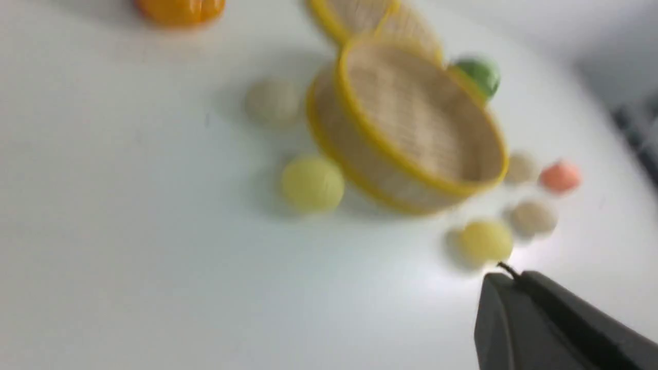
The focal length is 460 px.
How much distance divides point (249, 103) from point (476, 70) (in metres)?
0.33

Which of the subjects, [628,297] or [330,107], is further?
[628,297]

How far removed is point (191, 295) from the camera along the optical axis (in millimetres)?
312

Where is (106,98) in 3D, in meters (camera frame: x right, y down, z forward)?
(-0.176, -0.072, 0.364)

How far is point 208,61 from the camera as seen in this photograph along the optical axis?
45.5cm

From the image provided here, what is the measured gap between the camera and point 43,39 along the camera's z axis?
365 mm

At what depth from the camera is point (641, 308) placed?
0.67m

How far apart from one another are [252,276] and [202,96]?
0.584 feet

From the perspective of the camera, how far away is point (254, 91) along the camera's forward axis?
454 mm

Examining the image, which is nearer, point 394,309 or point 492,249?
point 394,309

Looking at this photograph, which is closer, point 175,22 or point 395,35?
point 175,22

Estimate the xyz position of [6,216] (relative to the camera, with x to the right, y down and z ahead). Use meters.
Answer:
(-0.193, 0.015, 0.277)

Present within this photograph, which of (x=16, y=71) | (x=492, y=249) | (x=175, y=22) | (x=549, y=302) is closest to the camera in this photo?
(x=549, y=302)

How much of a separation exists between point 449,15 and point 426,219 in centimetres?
56.6

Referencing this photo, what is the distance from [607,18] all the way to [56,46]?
118.4cm

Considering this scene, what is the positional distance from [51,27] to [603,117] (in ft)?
3.81

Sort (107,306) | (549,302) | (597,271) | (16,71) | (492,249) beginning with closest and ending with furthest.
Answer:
1. (549,302)
2. (107,306)
3. (16,71)
4. (492,249)
5. (597,271)

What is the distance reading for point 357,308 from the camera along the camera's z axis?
383 mm

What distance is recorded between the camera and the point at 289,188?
382 mm

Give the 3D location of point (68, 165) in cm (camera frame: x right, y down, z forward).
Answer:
(-17.8, -1.7, 31.6)

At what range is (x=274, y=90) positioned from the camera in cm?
45.7

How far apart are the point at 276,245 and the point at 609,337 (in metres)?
0.30

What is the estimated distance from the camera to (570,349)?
8.6 centimetres
